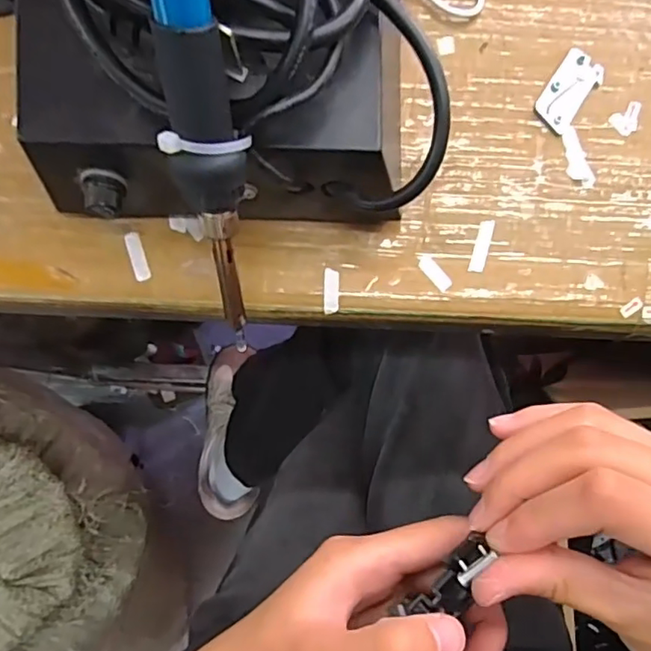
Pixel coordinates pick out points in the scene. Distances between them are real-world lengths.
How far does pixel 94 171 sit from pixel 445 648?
203mm

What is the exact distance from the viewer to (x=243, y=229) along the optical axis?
0.257 metres

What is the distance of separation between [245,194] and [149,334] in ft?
2.371

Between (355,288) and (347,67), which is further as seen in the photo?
(355,288)

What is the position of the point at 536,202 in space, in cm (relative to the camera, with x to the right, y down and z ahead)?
(9.4, -5.3, 25.2)

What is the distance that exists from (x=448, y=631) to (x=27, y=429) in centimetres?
45.6

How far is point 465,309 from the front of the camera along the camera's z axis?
0.251 metres

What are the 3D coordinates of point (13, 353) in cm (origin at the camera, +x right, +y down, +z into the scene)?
(-35.1, 3.9, 72.6)

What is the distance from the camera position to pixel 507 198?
25.3 cm

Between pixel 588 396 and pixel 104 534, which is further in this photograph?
pixel 588 396

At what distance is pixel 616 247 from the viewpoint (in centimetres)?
24.8

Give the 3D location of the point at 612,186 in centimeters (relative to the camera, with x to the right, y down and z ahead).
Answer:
(12.9, -6.1, 25.1)

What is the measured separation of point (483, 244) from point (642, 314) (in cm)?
7.9

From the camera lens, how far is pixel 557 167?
0.830 ft

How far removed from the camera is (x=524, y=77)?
260mm

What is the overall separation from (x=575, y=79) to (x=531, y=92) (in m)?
0.020

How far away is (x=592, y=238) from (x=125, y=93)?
0.189 m

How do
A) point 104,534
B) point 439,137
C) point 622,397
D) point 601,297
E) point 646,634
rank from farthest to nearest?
point 622,397 → point 104,534 → point 601,297 → point 439,137 → point 646,634

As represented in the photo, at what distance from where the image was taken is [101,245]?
0.264m

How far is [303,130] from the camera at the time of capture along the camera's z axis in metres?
0.210

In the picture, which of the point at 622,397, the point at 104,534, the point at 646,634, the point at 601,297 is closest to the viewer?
the point at 646,634

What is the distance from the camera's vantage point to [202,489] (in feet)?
2.443

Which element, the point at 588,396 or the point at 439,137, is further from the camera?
the point at 588,396
